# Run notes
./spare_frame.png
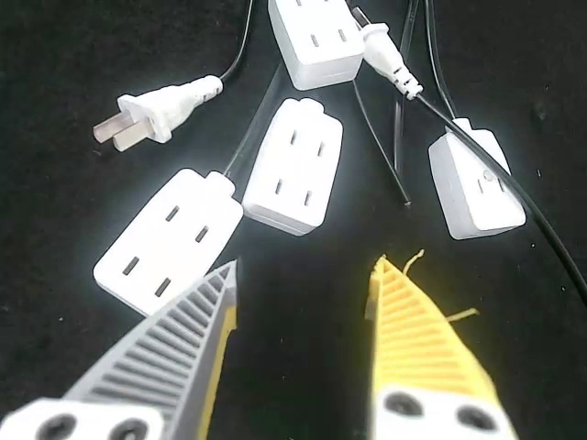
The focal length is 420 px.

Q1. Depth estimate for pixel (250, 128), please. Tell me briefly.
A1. Somewhere near 174 mm.

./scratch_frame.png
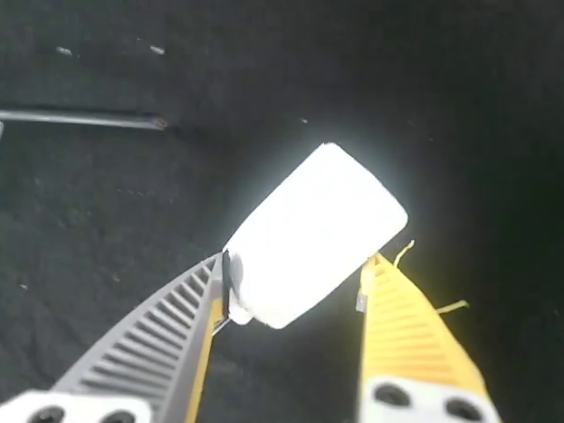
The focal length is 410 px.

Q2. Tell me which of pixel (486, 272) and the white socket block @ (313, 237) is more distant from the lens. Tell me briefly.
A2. pixel (486, 272)

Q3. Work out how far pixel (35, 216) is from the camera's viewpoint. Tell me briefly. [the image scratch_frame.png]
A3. 126 mm from the camera.

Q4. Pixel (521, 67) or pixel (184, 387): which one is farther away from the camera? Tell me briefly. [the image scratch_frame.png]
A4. I'd go with pixel (521, 67).

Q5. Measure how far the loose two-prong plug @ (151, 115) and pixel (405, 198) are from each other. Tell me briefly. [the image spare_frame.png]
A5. Close to 112 mm.

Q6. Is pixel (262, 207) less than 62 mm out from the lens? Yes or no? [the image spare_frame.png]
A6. No.

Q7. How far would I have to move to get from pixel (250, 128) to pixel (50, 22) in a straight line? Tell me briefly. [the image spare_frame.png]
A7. Estimated: 87 mm.

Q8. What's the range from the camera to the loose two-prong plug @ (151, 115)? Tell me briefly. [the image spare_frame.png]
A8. The loose two-prong plug @ (151, 115) sits about 147 mm away.

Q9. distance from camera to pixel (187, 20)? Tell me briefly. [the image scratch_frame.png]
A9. Close to 118 mm.

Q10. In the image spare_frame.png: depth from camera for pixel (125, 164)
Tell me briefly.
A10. Pixel (125, 164) sits about 158 mm away.

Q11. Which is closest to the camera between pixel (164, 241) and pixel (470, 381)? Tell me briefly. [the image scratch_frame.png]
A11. Pixel (470, 381) is the nearer one.

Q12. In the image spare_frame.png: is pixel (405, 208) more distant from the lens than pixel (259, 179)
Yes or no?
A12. Yes.

